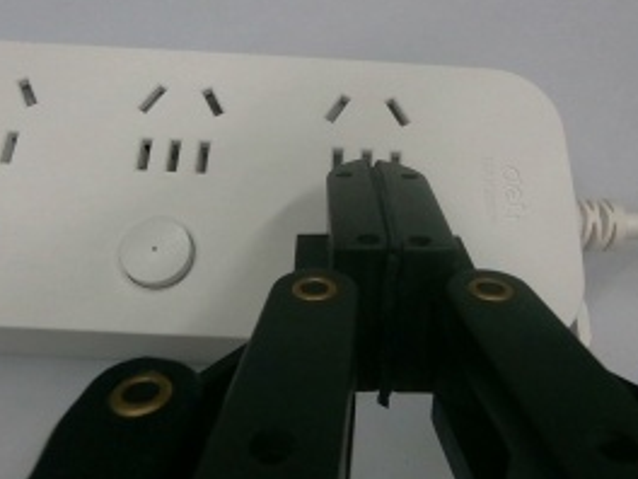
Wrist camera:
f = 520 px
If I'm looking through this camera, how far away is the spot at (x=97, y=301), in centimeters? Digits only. 10.3
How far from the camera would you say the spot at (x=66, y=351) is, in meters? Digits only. 0.114
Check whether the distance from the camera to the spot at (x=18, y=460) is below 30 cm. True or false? true
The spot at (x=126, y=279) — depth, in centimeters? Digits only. 10.5
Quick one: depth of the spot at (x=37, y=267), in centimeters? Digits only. 10.5
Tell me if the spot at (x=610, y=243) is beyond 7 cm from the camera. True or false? true
